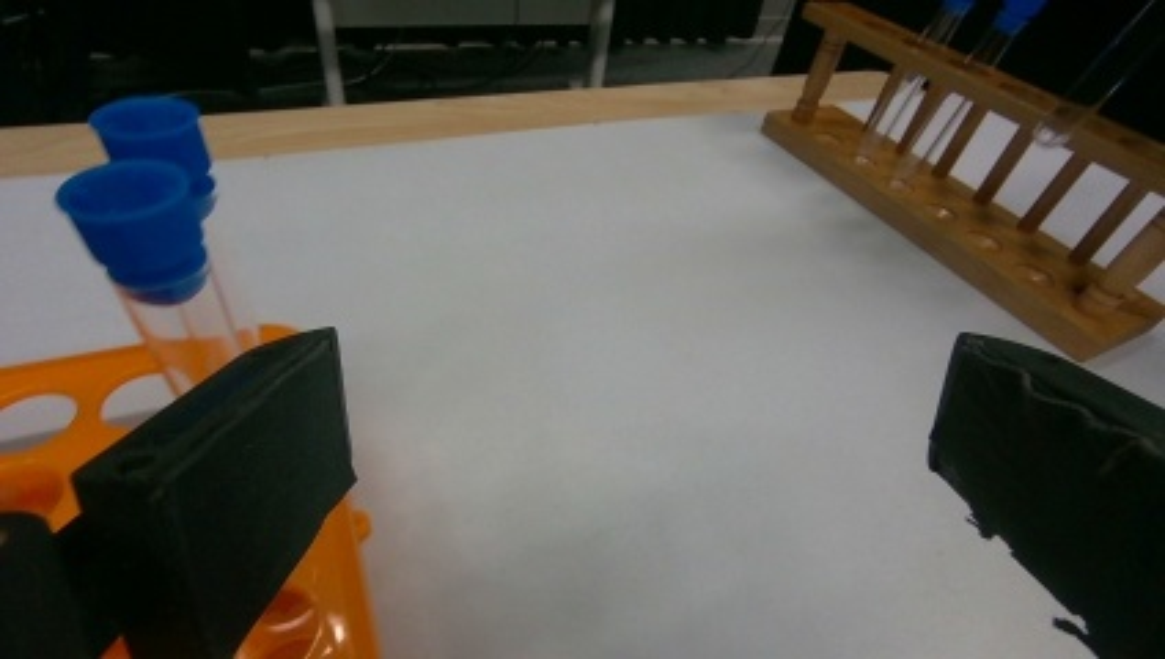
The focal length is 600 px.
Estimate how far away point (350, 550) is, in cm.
12.7
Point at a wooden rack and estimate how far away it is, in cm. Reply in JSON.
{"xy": [1078, 300], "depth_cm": 28.6}
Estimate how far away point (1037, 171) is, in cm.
42.6
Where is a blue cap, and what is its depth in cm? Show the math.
Pixel: (127, 201)
Opposite edges: (96, 260), (190, 198)
Span in pixels = √((190 - 96)² + (260 - 198)²) = 113 px
True span ≈ 1.6 cm
Distance from the camera = focal length × true span / span in pixels = 600 × 1.6 / 113 = 8.5 cm
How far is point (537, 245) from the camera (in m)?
0.292
